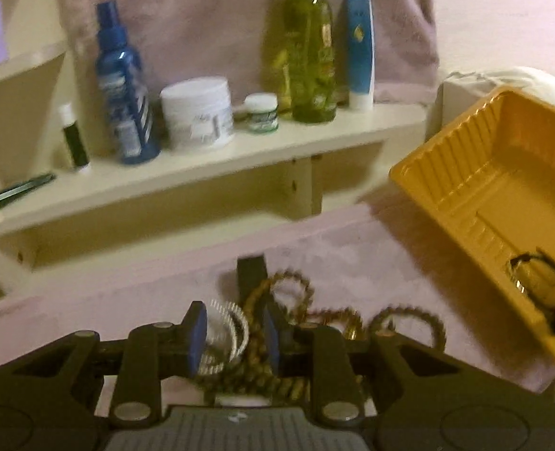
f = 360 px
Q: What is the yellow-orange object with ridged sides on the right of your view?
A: It is a plastic tray or bin.
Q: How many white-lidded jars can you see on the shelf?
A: Two jars.
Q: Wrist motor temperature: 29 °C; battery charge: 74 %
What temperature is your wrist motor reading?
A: My wrist motor is reading 29 °C.
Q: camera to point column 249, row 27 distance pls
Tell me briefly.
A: 31.5 centimetres from the camera.
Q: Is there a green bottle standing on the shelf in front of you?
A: Yes, a green bottle is standing on the shelf.
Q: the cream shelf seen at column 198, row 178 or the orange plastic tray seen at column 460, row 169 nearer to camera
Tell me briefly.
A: The cream shelf is the nearer one.
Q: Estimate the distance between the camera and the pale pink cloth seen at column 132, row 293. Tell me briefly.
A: It's roughly 30.3 centimetres from the lens.
